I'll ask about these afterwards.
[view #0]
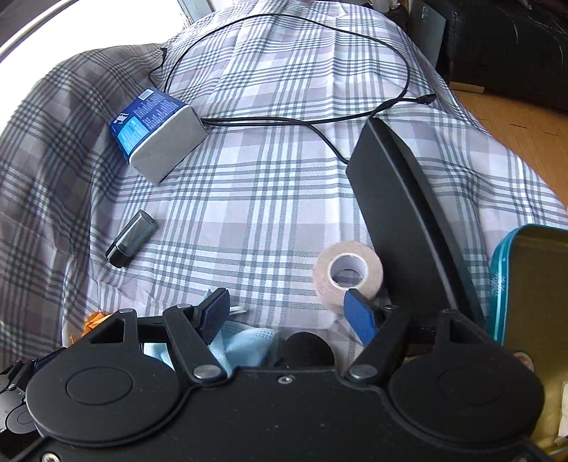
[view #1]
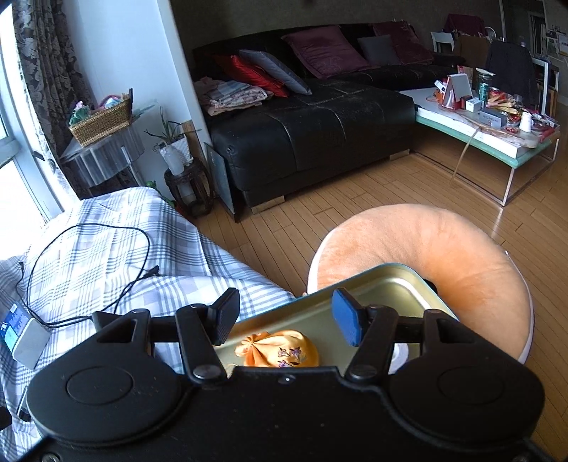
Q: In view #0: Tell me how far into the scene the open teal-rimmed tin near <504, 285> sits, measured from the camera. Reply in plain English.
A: I'd estimate 14.4 cm.
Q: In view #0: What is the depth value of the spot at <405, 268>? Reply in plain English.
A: Its depth is about 16.0 cm.
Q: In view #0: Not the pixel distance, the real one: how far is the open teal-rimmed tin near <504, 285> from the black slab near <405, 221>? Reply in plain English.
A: Best guess: 9.9 cm.
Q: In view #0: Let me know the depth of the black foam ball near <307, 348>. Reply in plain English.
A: I'd say 15.7 cm.
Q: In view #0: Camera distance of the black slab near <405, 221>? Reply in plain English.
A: I'd say 15.5 cm.
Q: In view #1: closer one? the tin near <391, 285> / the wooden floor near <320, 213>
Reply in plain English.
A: It's the tin.
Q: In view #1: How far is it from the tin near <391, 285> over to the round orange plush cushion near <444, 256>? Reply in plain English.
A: Approximately 10.8 cm.
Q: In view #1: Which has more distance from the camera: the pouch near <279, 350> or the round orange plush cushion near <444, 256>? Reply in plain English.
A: The round orange plush cushion is farther.
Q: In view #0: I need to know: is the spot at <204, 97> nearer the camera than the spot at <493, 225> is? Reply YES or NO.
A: NO
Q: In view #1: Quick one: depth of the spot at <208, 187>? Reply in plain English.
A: Estimated at 125.3 cm.
